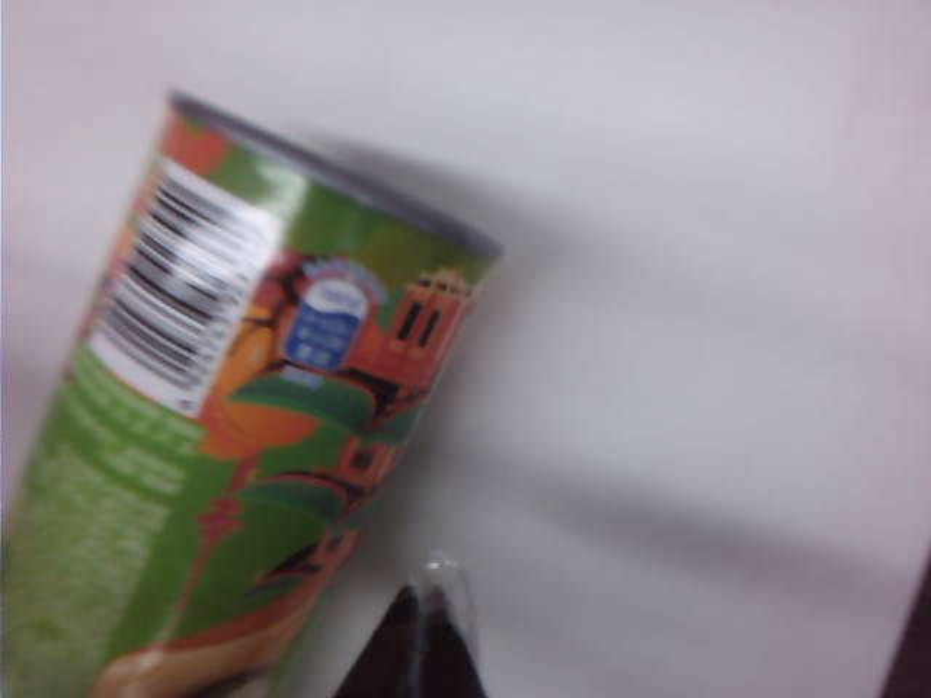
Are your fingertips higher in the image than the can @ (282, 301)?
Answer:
no
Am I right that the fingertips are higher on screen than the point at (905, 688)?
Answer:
yes
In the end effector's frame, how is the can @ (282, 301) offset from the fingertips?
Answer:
2.1 cm left, 3.4 cm up, 2.9 cm forward
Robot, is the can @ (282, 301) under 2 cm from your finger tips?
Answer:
no
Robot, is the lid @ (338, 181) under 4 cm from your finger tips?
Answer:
no
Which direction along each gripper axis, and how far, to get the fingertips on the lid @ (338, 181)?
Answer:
1.2 cm left, 5.1 cm up, 3.6 cm forward
